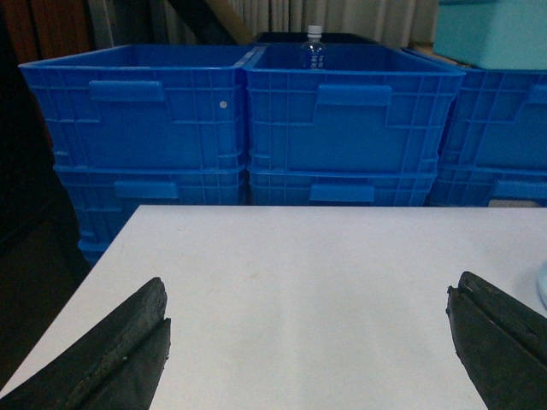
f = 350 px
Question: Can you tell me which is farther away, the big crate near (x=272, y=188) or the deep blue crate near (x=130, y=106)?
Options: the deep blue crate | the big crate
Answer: the big crate

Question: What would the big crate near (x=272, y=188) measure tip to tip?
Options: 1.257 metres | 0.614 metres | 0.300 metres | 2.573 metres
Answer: 0.300 metres

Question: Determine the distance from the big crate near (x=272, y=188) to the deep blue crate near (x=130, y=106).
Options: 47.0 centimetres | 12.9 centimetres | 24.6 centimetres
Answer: 24.6 centimetres

